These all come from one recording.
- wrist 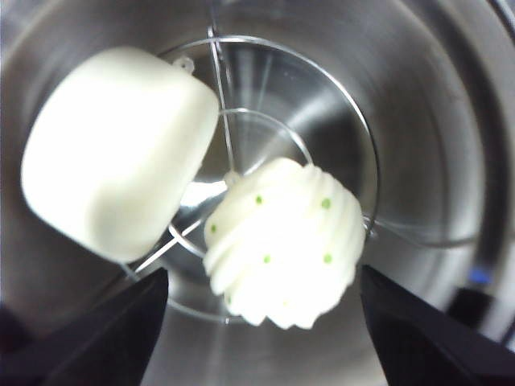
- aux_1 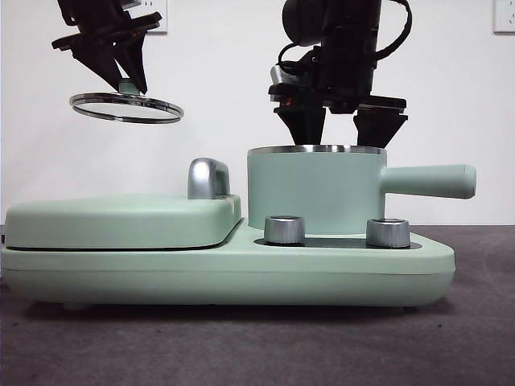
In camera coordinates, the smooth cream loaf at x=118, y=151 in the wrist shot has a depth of 10 cm.
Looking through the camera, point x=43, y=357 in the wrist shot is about 7 cm away.
